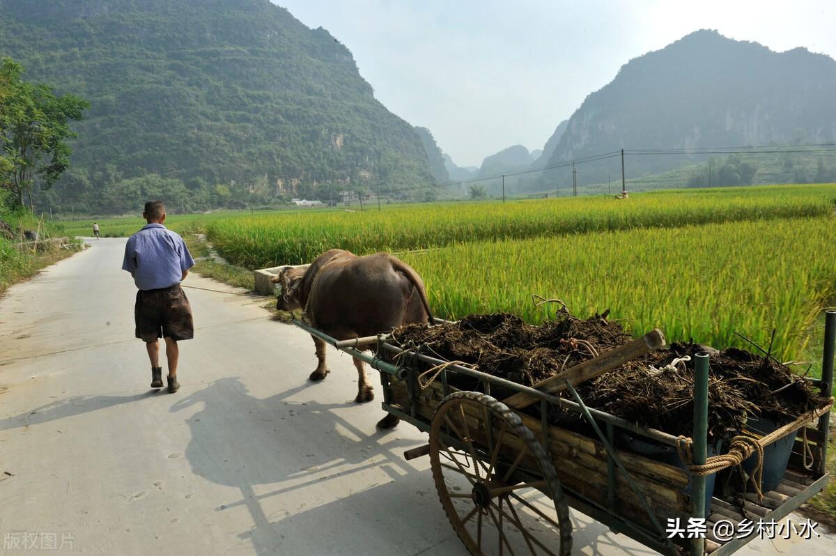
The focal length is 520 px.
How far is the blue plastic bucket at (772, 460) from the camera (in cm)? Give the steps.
Edge pixels: (763, 418), (764, 492)
Real size ~ 27.3 cm
Apparent size = sqrt((764 - 763)**2 + (492 - 418)**2) = 74 px
Distance = focal length * real size / apparent size = 520 * 27.3 / 74 = 191.8 cm
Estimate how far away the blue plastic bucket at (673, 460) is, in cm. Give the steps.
Edge pixels: (618, 435), (710, 509)
Real size ~ 40.0 cm
Apparent size = sqrt((710 - 618)**2 + (509 - 435)**2) = 118 px
Distance = focal length * real size / apparent size = 520 * 40.0 / 118 = 176.3 cm
